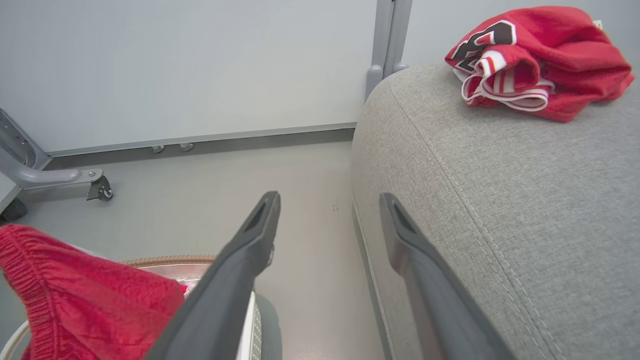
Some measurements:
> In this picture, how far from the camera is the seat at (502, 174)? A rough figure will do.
Roughly 194 mm
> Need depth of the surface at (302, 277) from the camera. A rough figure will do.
Roughly 481 mm
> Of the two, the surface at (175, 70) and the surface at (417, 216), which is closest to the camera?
The surface at (417, 216)
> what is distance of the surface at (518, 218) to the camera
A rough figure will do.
Roughly 171 mm
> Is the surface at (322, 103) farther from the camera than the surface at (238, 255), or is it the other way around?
The surface at (322, 103)
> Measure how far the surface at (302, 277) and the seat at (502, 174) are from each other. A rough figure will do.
Roughly 390 mm
